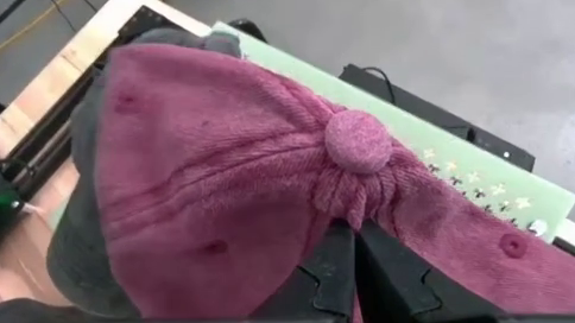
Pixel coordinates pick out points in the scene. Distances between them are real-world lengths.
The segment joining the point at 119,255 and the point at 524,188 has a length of 8.5 in.
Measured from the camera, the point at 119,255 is 4.8 in away.
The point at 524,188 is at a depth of 8.6 in.
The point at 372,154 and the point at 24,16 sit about 113.2 in from each other.
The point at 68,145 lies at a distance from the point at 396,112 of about 19.7 in.
